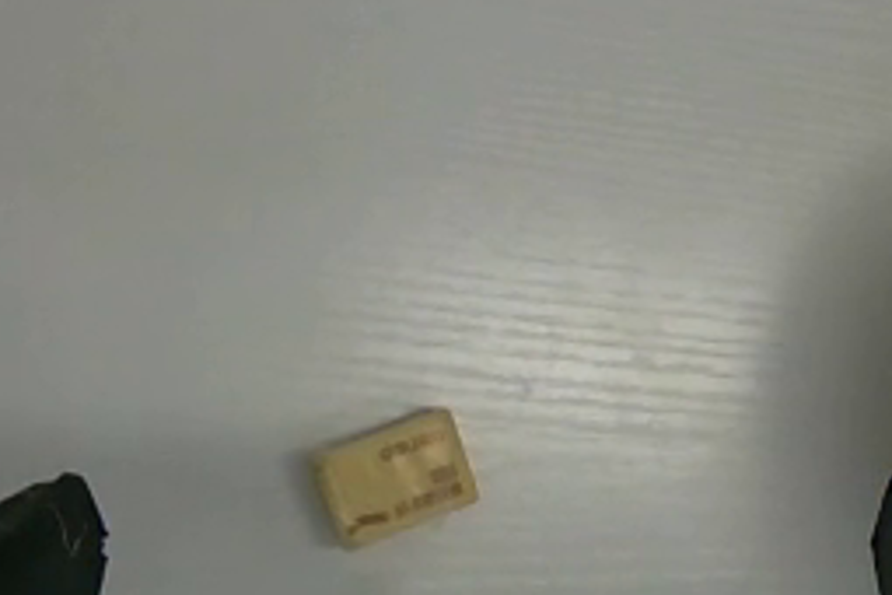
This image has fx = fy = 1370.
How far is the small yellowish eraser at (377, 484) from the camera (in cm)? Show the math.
True span: about 3.2 cm
Edges: (325, 504), (463, 452)
Span in the image = sqrt((463 - 325)^2 + (504 - 452)^2) = 147 px
Distance = focal length * true span / span in the image = 1370 * 3.2 / 147 = 29.8 cm
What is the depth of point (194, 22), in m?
0.303
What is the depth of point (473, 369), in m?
0.317
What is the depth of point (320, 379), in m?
0.308
